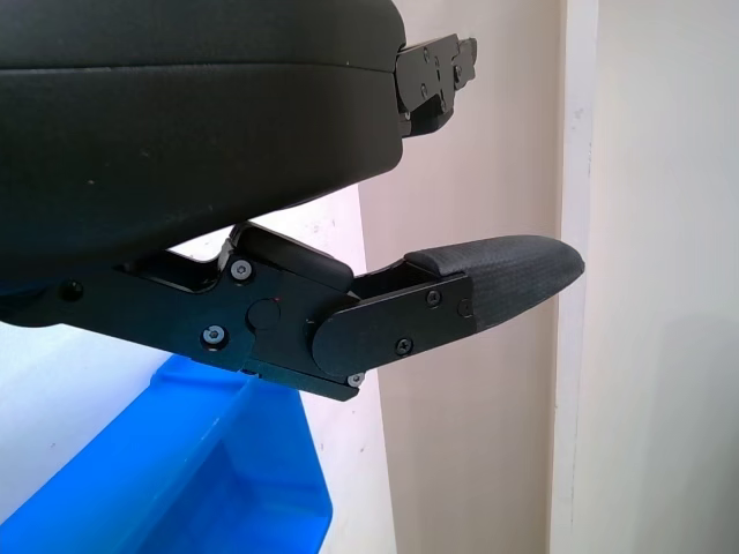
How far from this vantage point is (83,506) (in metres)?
0.182

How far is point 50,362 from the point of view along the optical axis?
204 millimetres

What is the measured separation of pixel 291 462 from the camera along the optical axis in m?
0.310

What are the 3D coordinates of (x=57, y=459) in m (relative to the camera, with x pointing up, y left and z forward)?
(-0.087, 0.144, 0.207)

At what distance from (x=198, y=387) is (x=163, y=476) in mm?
58

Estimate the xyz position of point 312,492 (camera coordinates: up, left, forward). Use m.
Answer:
(-0.154, 0.040, 0.316)

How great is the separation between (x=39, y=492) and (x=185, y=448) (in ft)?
0.197

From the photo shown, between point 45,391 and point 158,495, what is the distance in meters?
0.074

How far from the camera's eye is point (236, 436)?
0.308m

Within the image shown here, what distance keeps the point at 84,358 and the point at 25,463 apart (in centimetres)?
4.9

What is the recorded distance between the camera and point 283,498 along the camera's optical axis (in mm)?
324

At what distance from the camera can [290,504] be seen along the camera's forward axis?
32.4 cm

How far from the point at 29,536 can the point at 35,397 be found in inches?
2.18

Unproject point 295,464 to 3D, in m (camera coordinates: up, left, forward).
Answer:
(-0.132, 0.051, 0.310)

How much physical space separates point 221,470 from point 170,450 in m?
0.122

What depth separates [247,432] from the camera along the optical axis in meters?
0.305

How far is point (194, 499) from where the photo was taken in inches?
11.37

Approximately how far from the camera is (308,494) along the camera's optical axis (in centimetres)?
31.8
